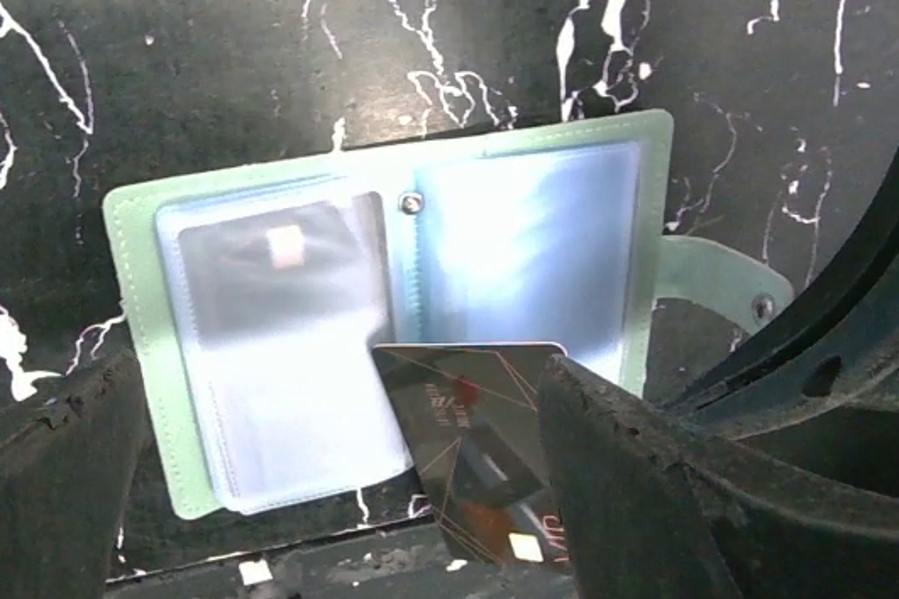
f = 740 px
Question: Set the gripper width for the card holder at (275, 251): how wide is it?
(A) 0.152 m
(B) 0.093 m
(C) 0.247 m
(D) 0.057 m
Answer: (D)

Question: Give me the direct distance from the card holder at (275, 251) to the black VIP credit card at (459, 386).
(A) 0.034 m
(B) 0.061 m
Answer: (B)

